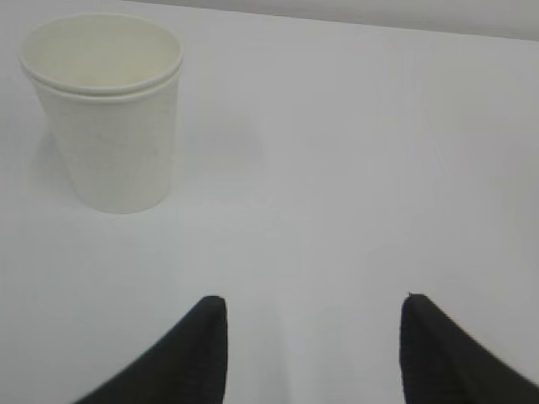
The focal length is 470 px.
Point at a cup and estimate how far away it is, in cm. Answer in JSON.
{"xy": [106, 107], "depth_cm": 20.4}
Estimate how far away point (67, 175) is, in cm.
27.1
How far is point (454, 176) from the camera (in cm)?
33.2
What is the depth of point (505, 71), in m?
0.467
